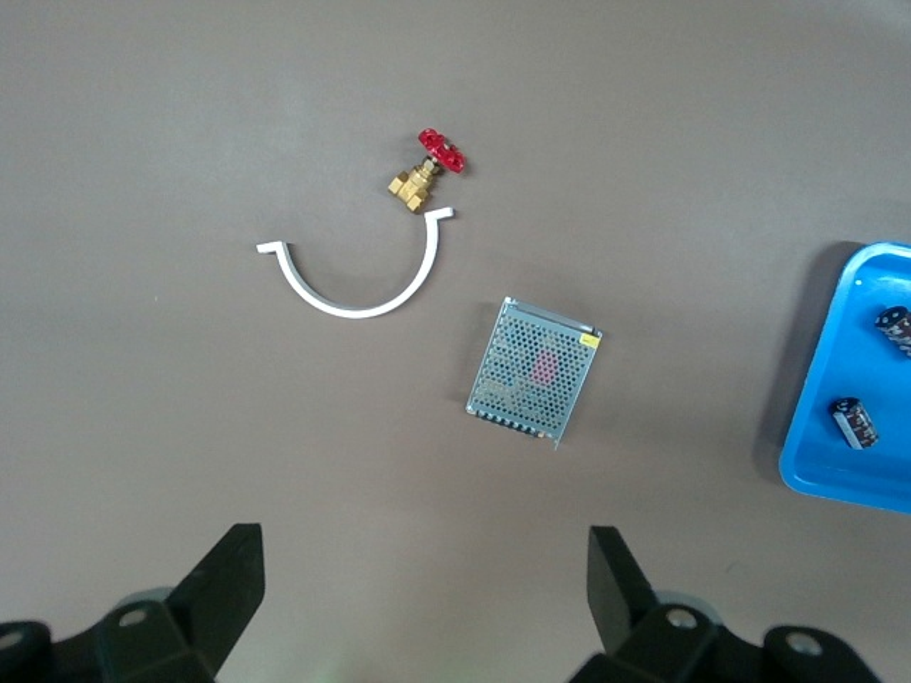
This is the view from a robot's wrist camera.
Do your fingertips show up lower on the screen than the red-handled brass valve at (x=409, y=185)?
yes
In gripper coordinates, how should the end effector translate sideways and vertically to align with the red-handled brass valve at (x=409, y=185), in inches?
left by 1.5 inches, up by 7.3 inches
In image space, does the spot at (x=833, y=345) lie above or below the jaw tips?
above
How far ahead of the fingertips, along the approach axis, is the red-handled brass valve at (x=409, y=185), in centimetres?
38.4 centimetres
